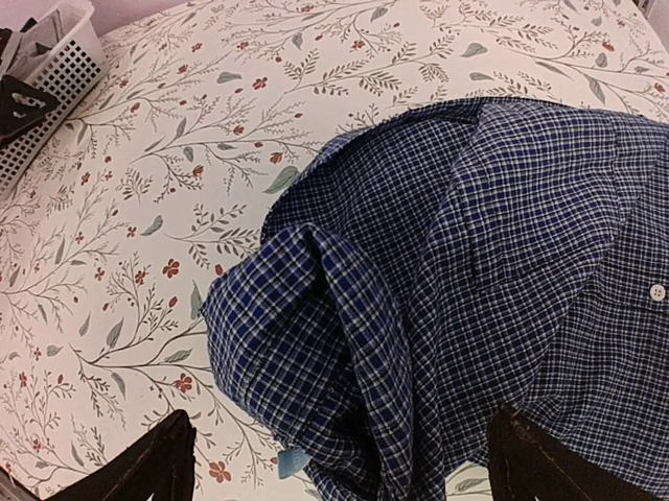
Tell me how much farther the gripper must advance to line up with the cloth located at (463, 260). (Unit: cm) 9.6 centimetres
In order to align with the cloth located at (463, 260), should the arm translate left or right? right
